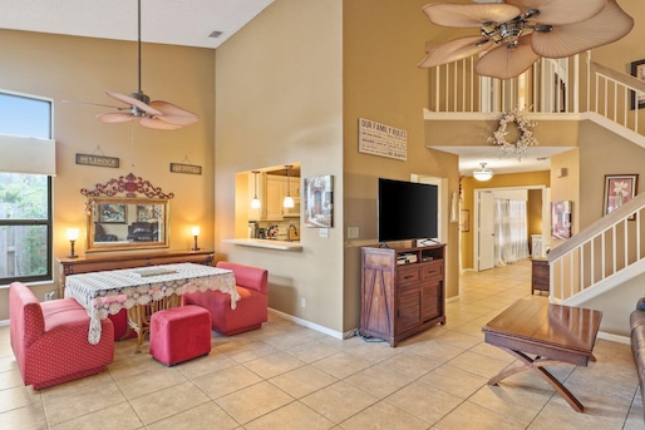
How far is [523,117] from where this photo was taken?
494 centimetres

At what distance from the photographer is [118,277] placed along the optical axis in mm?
3984

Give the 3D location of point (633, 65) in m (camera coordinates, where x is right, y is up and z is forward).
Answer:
(4.68, 2.25, 5.02)

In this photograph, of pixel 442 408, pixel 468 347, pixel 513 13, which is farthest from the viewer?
pixel 468 347

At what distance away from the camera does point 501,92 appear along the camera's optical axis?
5860mm

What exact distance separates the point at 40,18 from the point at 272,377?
5.17 meters

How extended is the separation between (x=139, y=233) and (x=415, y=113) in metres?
4.69

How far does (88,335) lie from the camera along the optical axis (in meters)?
3.36

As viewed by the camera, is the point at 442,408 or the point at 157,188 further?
the point at 157,188

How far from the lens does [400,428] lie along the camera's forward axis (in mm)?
2460

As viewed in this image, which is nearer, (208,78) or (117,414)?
(117,414)

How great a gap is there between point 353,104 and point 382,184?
1028 millimetres

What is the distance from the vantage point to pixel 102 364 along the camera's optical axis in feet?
11.3

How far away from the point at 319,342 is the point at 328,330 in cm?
28

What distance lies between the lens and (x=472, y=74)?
5.74 m

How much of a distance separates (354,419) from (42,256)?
16.5 feet

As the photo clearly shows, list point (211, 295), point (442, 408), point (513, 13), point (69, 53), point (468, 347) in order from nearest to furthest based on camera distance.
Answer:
point (513, 13), point (442, 408), point (468, 347), point (211, 295), point (69, 53)

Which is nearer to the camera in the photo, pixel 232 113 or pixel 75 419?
pixel 75 419

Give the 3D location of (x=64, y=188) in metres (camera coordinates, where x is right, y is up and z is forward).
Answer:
(-3.61, 0.38, 5.45)

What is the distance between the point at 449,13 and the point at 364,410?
2795 millimetres

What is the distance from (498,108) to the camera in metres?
5.92

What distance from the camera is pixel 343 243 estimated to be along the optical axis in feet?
13.9

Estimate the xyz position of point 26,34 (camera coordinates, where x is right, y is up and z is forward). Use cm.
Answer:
(-388, 240, 514)
